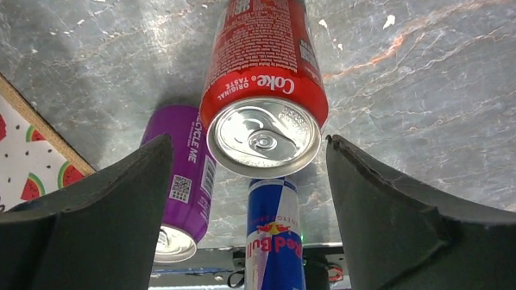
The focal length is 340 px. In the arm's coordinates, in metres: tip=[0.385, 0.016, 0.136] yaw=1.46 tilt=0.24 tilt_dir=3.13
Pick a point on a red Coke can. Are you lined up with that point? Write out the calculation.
Red Coke can: pixel (263, 110)
Where the gripper would land: (249, 133)
Gap right in the image ≈ 0.007 m
Gap up in the image ≈ 0.012 m
Image right, in the arm's axes = (cos(yaw), sin(yaw)) = (cos(1.46), sin(1.46)) = (0.111, 0.994)
Image up, in the arm's axes = (-sin(yaw), cos(yaw)) = (-0.994, 0.111)
Move = gap right × image right + gap up × image up = 0.007 × (0.111, 0.994) + 0.012 × (-0.994, 0.111) = (-0.011, 0.008) m
New position = tip + move = (0.385, 0.016) + (-0.011, 0.008) = (0.374, 0.024) m
Length of the move = √((-0.011)² + 0.008²) = 0.014 m
Lined up (within 0.02 m)? 0.014 < 0.02, so yes
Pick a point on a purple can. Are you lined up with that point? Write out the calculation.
Purple can: pixel (185, 225)
Where the gripper would land: (249, 133)
Gap right in the image ≈ -0.042 m
Gap up in the image ≈ -0.090 m
Image right, in the arm's axes = (cos(yaw), sin(yaw)) = (cos(1.46), sin(1.46)) = (0.111, 0.994)
Image up, in the arm's axes = (-sin(yaw), cos(yaw)) = (-0.994, 0.111)
Move = gap right × image right + gap up × image up = -0.042 × (0.111, 0.994) + (-0.090) × (-0.994, 0.111) = (0.085, -0.052) m
New position = tip + move = (0.385, 0.016) + (0.085, -0.052) = (0.470, -0.036) m
Length of the move = √(0.085² + (-0.052)²) = 0.100 m
Lined up (within 0.02 m)? 0.100 ≥ 0.02, so no
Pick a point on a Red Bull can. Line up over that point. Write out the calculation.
Red Bull can: pixel (274, 271)
Where the gripper would land: (249, 133)
Gap right in the image ≈ 0.020 m
Gap up in the image ≈ -0.175 m
Image right, in the arm's axes = (cos(yaw), sin(yaw)) = (cos(1.46), sin(1.46)) = (0.111, 0.994)
Image up, in the arm's axes = (-sin(yaw), cos(yaw)) = (-0.994, 0.111)
Move = gap right × image right + gap up × image up = 0.020 × (0.111, 0.994) + (-0.175) × (-0.994, 0.111) = (0.176, 0.000) m
New position = tip + move = (0.385, 0.016) + (0.176, 0.000) = (0.561, 0.016) m
Length of the move = √(0.176² + 0.000²) = 0.176 m
Lined up before the move (within 0.02 m)? 0.176 ≥ 0.02, so no
